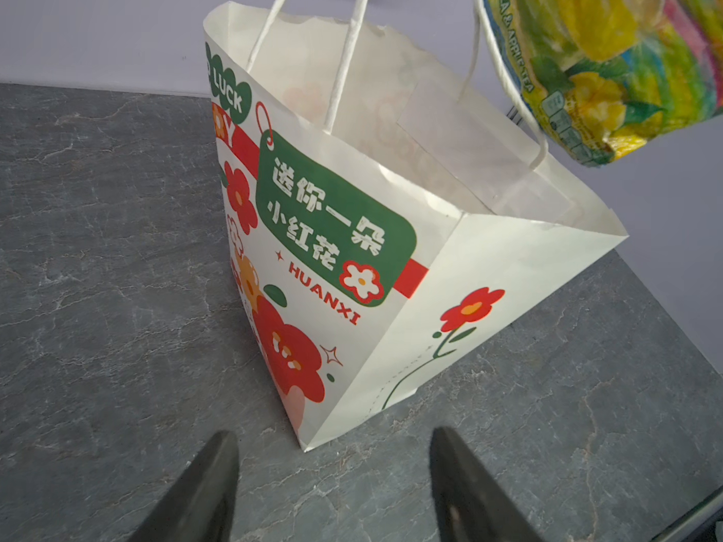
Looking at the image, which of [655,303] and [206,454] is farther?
[655,303]

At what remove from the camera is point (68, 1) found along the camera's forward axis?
0.413 meters

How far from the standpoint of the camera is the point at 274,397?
0.345 metres

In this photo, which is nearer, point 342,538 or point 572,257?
point 572,257

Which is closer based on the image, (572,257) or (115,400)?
(572,257)

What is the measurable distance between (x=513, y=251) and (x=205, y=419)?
0.958 feet

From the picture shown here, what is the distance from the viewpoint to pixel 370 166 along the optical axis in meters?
0.146

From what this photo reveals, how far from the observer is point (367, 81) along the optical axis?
0.278 m

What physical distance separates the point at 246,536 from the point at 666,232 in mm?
843

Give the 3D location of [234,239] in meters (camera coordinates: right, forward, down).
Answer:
(-0.101, 0.266, -0.024)

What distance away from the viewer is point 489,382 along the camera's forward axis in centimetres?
44.7

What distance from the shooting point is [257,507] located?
29.5 cm

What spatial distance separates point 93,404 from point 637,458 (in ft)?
1.989

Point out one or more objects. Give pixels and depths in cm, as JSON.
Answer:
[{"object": "paper bag", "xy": [508, 259], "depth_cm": 17.8}]

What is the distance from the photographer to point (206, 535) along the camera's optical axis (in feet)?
0.247

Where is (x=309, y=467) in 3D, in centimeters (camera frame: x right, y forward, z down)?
(-5.0, 32.6, 17.0)

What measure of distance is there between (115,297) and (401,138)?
0.321 metres

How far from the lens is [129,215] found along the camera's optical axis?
0.391 m
